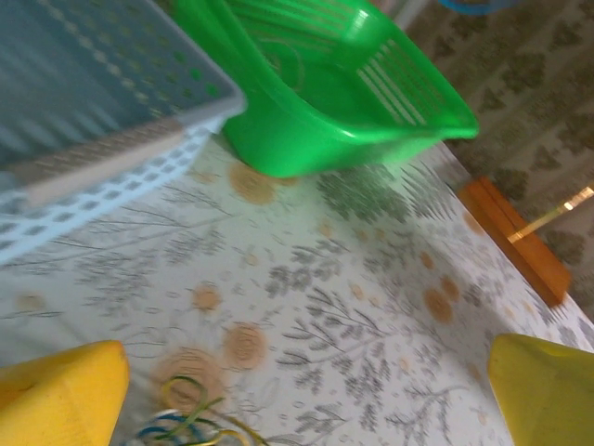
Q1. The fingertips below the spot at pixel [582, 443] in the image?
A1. No.

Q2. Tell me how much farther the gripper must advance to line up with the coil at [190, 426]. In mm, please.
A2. 50 mm along the approach axis.

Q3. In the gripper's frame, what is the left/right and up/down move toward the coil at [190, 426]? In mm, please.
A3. It's 58 mm left and 101 mm down.

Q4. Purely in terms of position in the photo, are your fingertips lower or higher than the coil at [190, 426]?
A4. In the photo, the fingertips appear higher than the coil at [190, 426].

